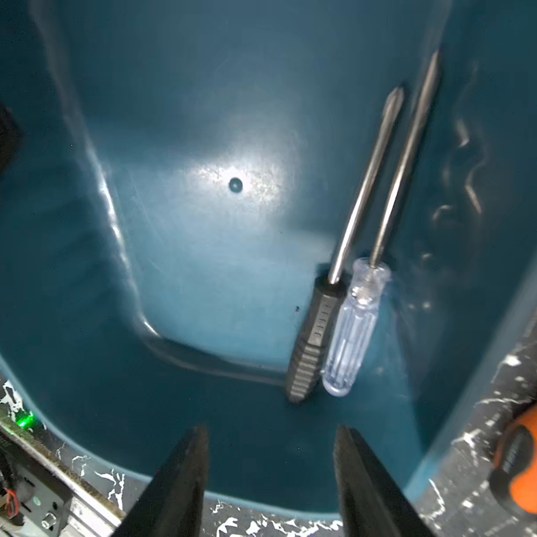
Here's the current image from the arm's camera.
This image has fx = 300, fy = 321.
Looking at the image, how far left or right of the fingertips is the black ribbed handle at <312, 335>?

Should be 18 millimeters to the right.

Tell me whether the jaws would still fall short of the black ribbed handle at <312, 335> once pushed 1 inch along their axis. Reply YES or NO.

YES

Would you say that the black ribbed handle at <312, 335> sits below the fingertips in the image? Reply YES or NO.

NO.

